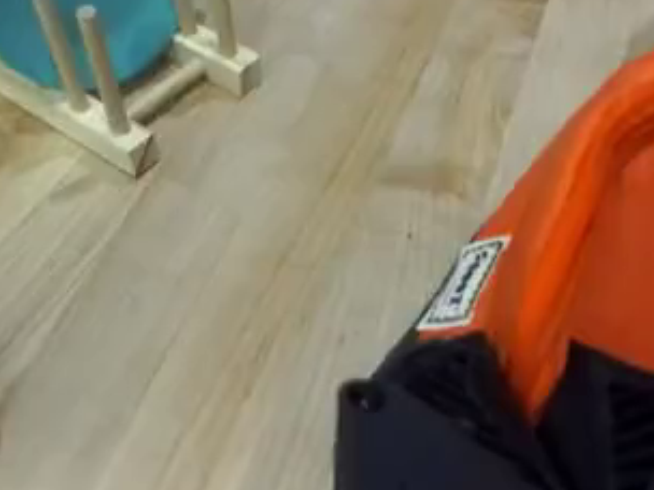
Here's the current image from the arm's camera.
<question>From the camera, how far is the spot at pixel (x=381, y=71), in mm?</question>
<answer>382 millimetres</answer>
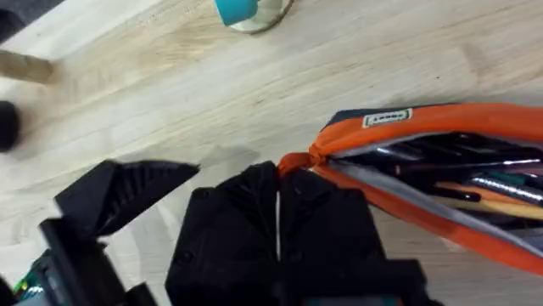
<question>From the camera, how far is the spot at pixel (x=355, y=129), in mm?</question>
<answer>232 millimetres</answer>
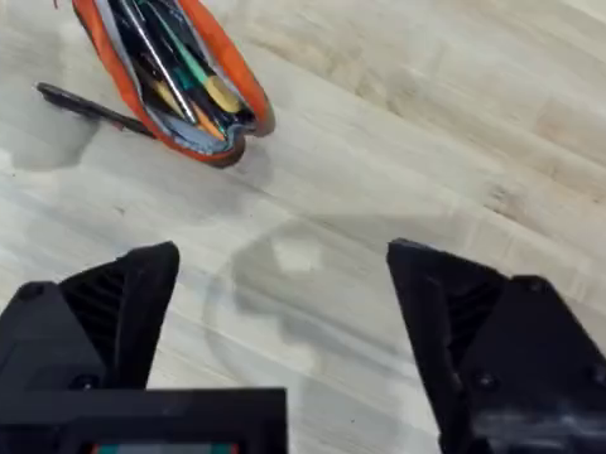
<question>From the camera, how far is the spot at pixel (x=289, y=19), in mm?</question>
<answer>468 millimetres</answer>
